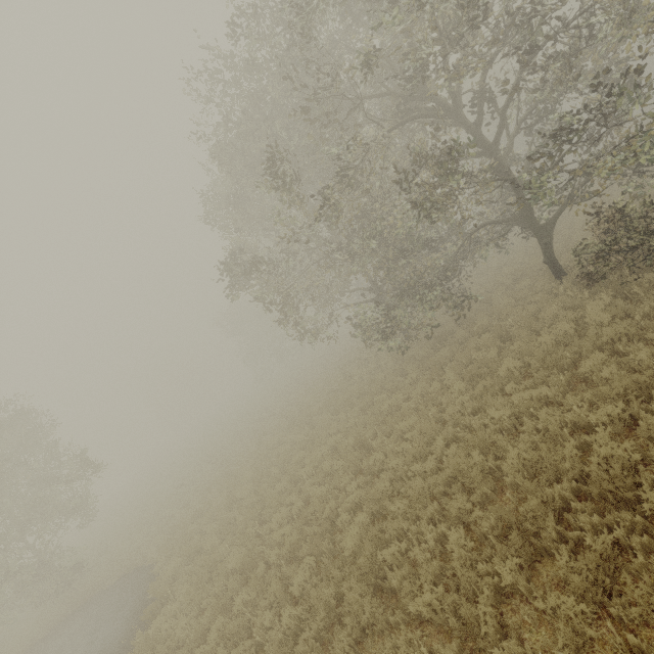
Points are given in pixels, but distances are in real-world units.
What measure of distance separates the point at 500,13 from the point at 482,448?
457 inches

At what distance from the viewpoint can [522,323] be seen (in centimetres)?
1195

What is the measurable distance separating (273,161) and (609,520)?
1186 centimetres

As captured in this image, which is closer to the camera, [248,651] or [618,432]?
[618,432]

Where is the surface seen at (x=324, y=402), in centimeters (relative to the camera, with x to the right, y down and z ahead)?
(-15, 446, 1941)

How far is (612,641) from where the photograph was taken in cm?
357

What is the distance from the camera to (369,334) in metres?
16.6

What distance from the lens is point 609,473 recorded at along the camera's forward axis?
535 centimetres

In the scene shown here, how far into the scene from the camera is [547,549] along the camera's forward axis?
5008 millimetres

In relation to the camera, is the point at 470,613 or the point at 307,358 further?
the point at 307,358

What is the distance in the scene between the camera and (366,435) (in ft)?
39.5

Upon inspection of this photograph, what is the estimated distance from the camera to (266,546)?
1007 cm

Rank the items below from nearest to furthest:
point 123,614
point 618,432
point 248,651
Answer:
point 618,432 → point 248,651 → point 123,614

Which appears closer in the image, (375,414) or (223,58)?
(375,414)

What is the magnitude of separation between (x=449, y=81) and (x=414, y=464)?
12.3 meters

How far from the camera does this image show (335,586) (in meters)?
6.68

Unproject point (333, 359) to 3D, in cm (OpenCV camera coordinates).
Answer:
(59, 285, 2892)

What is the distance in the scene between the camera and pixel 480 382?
937 cm

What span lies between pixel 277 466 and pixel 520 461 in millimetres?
11279

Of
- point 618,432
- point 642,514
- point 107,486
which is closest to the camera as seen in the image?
point 642,514

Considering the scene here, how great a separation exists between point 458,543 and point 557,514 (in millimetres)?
1699

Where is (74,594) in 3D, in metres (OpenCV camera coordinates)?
(-12.73, 13.45, 16.45)
